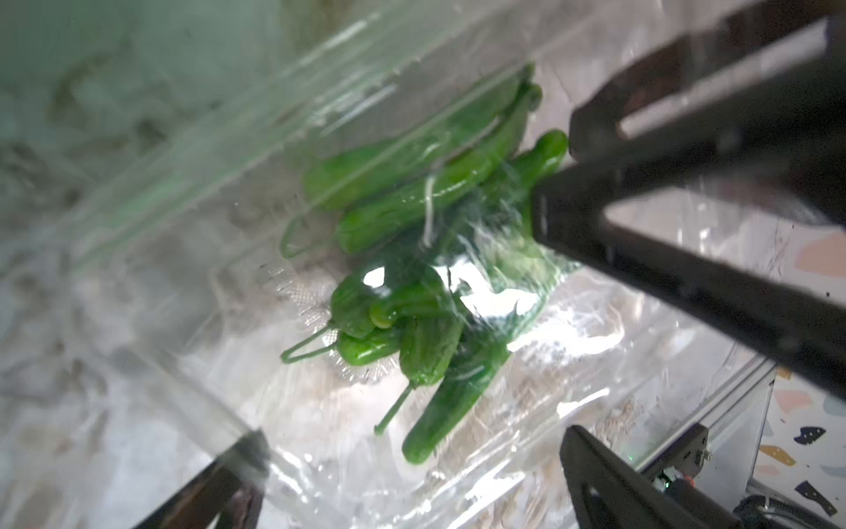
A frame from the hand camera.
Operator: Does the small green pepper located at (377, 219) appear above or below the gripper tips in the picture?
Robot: Above
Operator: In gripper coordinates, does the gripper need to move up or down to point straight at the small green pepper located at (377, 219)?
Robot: Up
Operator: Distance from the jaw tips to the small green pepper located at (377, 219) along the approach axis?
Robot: 1.6in
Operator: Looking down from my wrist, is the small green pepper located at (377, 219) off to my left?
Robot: Yes
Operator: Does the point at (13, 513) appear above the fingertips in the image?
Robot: No
